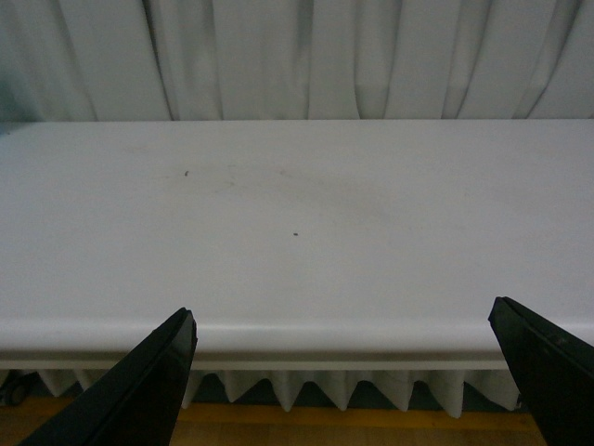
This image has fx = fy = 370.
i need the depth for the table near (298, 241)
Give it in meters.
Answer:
around 0.391 m
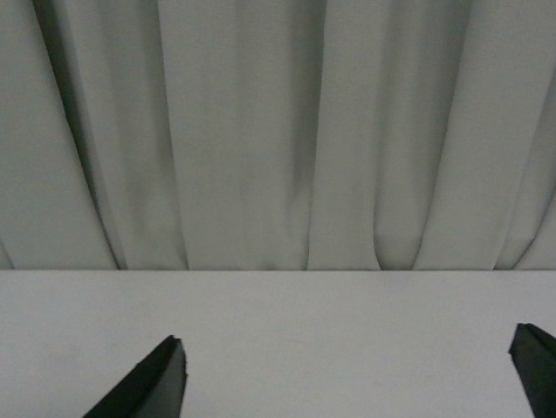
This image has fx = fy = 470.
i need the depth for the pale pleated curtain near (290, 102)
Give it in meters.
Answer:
around 0.446 m
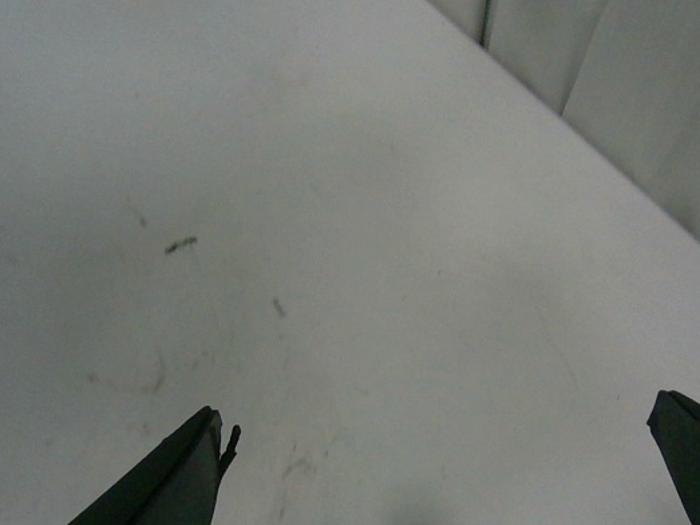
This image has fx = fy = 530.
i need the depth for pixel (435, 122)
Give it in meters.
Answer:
around 0.319 m
